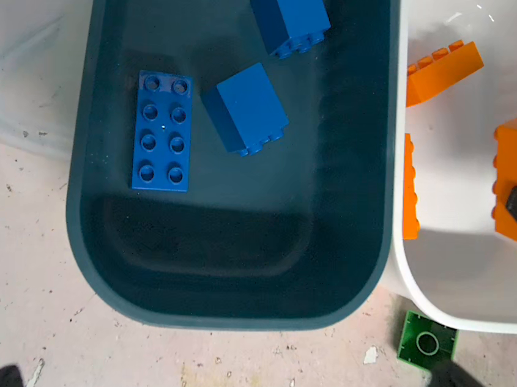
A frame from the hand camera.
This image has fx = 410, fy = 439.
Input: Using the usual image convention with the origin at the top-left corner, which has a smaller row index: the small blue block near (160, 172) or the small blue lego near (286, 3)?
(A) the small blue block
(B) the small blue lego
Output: B
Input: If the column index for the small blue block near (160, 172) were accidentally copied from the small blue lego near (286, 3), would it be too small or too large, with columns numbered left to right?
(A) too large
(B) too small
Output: A
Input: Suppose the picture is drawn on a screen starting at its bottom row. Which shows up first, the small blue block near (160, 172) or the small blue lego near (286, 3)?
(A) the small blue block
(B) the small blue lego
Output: A
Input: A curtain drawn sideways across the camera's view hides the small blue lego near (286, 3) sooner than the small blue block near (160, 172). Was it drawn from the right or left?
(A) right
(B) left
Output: A
